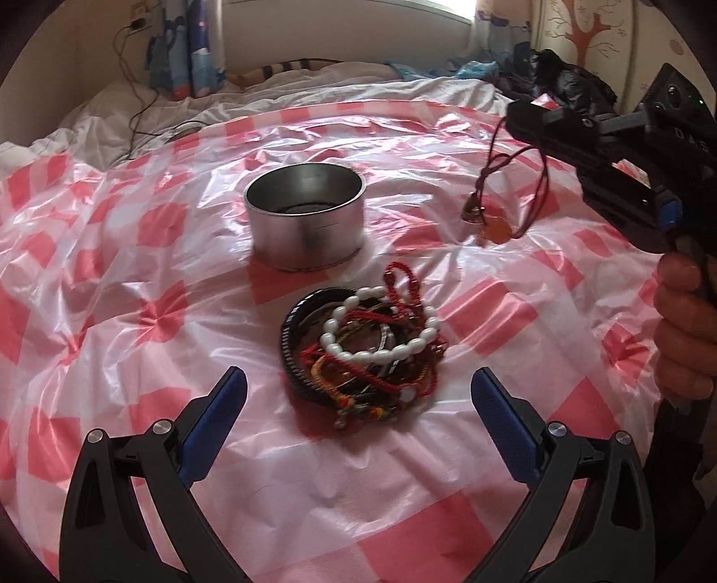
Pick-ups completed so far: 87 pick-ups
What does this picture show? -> A gripper's jaws are open in front of a pile of bracelets and a round metal container on a red-and-white checked plastic sheet, while another gripper holds a dark cord with pendants.
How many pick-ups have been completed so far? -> So far, 87 pick-ups have been completed.
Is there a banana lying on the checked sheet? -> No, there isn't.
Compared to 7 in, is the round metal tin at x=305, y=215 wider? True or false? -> False
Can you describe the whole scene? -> A shiny checked plastic sheet is spread out in a room, with rumpled bedding and curtains behind it. Beaded and corded bracelets lie in a heap near an open, silvery round container. Two black jaws with blue pads reach in from the bottom, and a hand at the right holds a second black device with a cord dangling from it.
